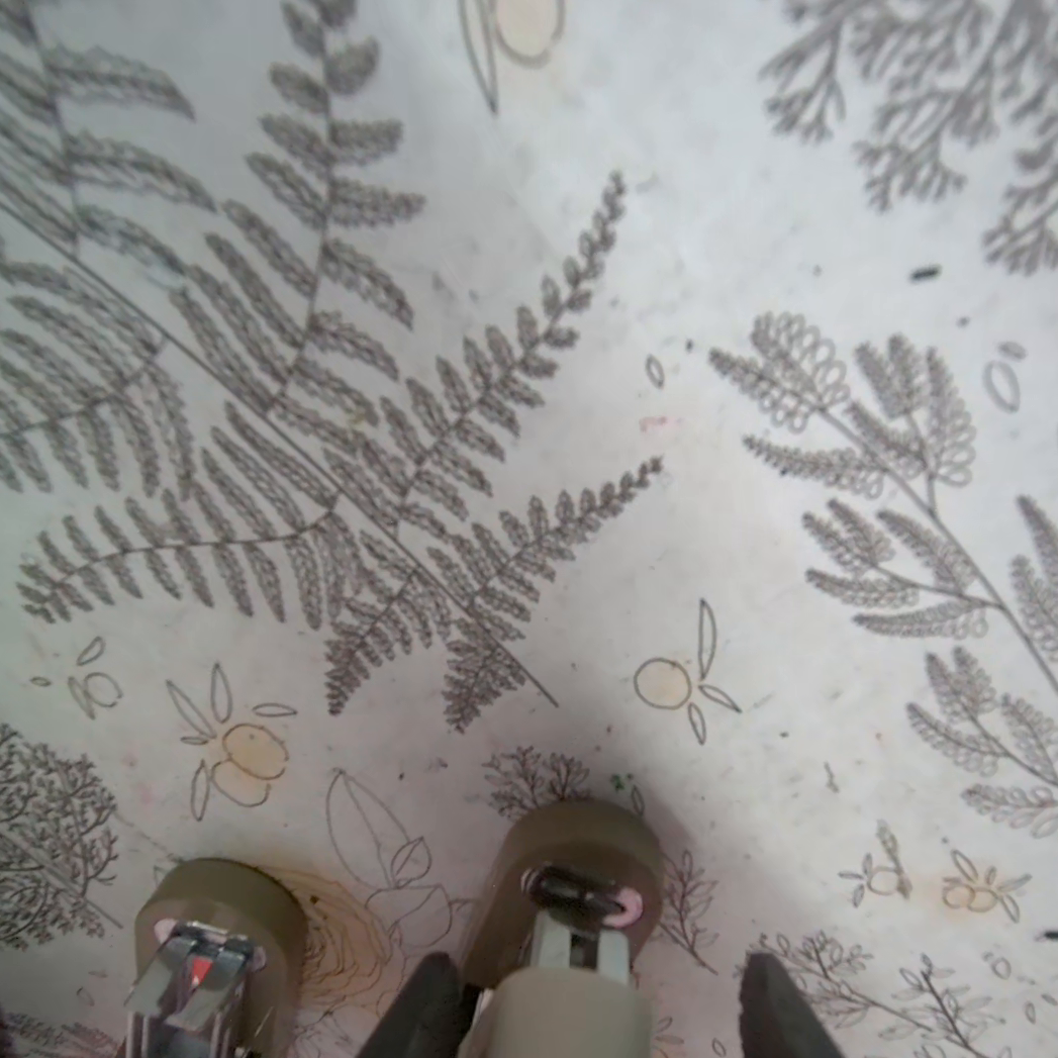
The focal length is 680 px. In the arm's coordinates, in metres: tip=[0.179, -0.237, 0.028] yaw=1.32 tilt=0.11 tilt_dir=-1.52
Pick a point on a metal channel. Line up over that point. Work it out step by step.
Metal channel: pixel (202, 971)
Where the gripper would land: (607, 932)
Offset right in the picture ≈ -0.068 m
Offset up in the picture ≈ -0.016 m
Picture right, in the arm's axes = (cos(yaw), sin(yaw)) = (cos(1.32), sin(1.32)) = (0.248, 0.969)
Picture up, in the arm's axes = (-sin(yaw), cos(yaw)) = (-0.969, 0.248)
Move = offset right * picture right + offset up * picture up = -0.068 * (0.248, 0.969) + (-0.016) * (-0.969, 0.248) = (-0.001, -0.070) m
Target = tip + move = (0.179, -0.237) + (-0.001, -0.070) = (0.178, -0.307) m
Length of the move = sqrt((-0.001)^2 + (-0.070)^2) = 0.070 m
Lined up before the move (within 0.02 m)? 0.070 >= 0.02, so no
